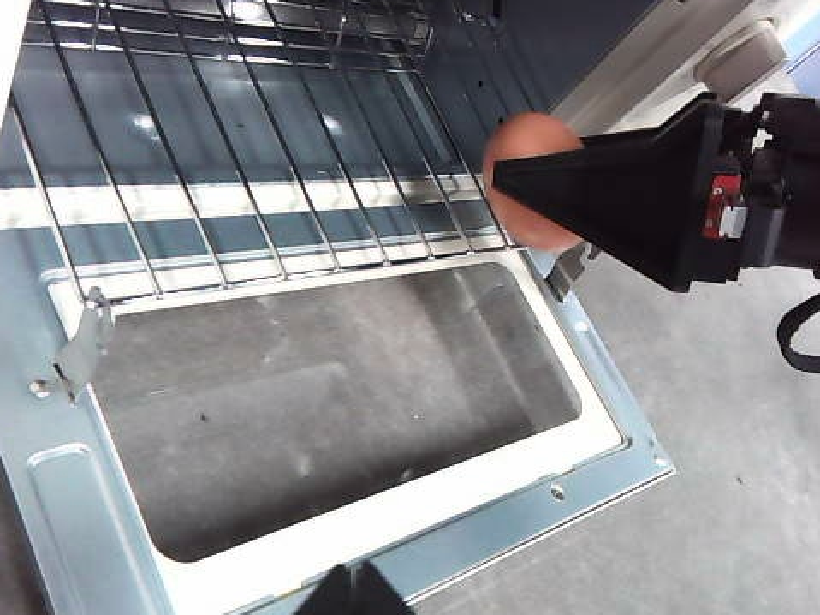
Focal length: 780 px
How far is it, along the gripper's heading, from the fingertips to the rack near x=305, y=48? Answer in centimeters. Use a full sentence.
Counting only the direction the gripper points, the rack near x=305, y=48 is ahead of the jaw tips by 34.8 centimeters.
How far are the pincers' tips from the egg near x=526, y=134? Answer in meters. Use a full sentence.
Measured at the fingertips, my distance to the egg near x=526, y=134 is 0.256 meters.
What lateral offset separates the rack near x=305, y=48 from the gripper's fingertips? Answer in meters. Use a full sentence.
Taken left-right from the claw, the rack near x=305, y=48 is located 0.027 meters to the left.
